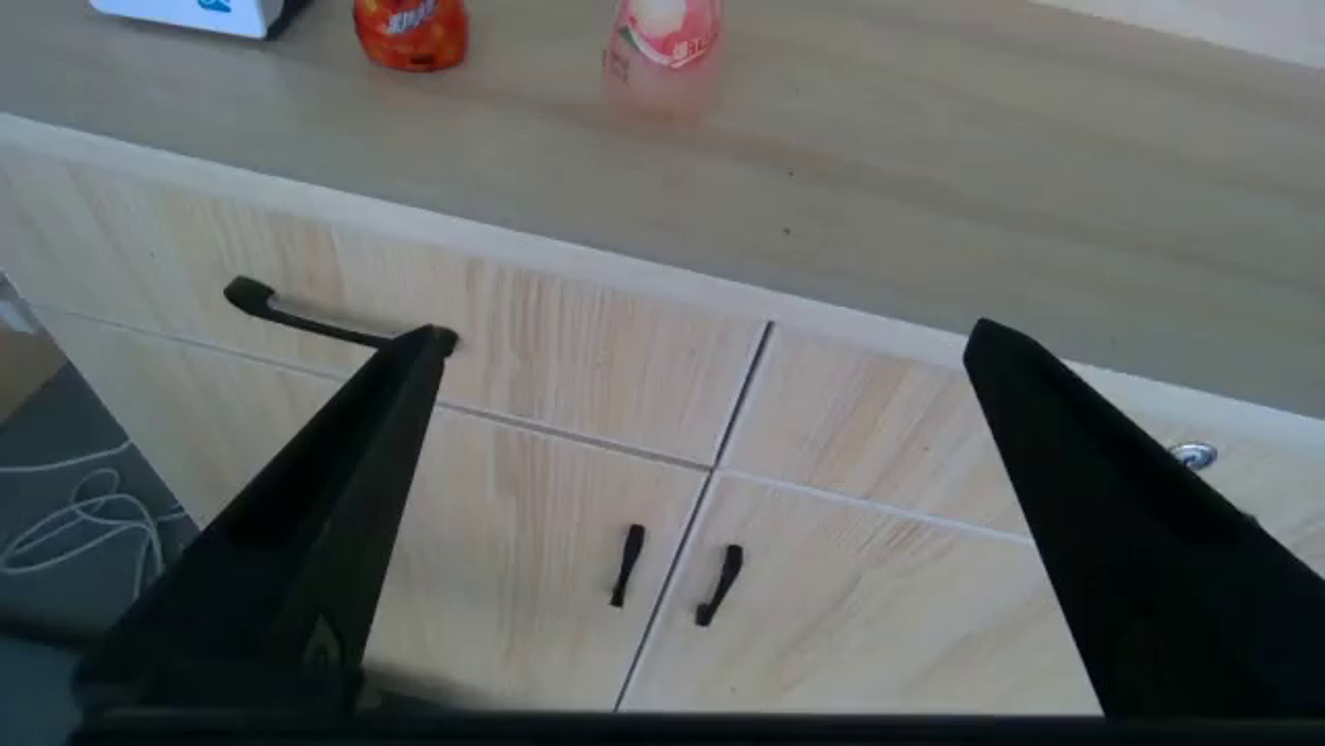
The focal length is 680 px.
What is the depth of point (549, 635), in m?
0.779
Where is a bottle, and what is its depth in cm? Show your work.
Position in the image: (410, 32)
Edges: (357, 35), (466, 35)
Span in pixels = 466 - 357 = 109 px
Physical span: about 6.0 cm
Distance from the camera = focal length * physical span / span in pixels = 680 * 6.0 / 109 = 37.4 cm
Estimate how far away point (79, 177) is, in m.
0.322
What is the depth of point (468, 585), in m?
0.699
